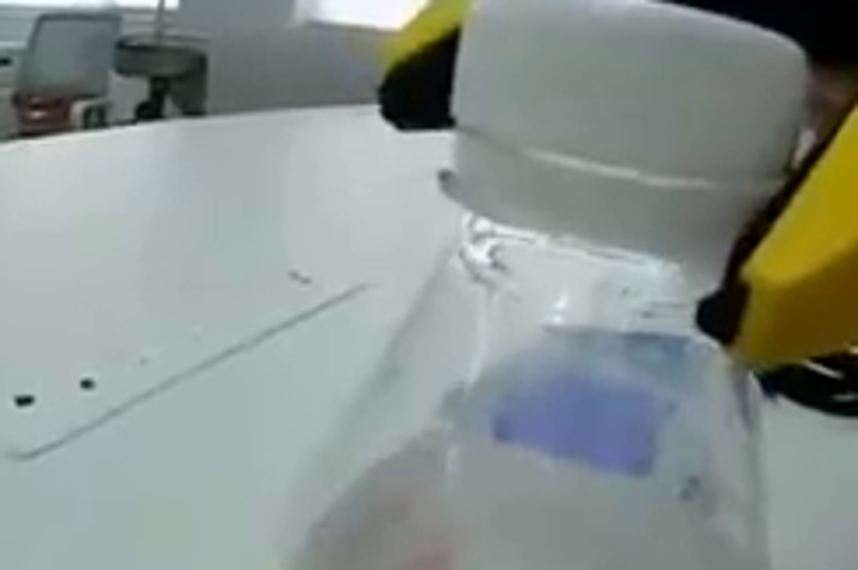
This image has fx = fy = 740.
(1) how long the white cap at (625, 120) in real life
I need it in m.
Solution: 0.031 m
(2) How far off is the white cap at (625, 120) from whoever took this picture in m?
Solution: 0.058 m
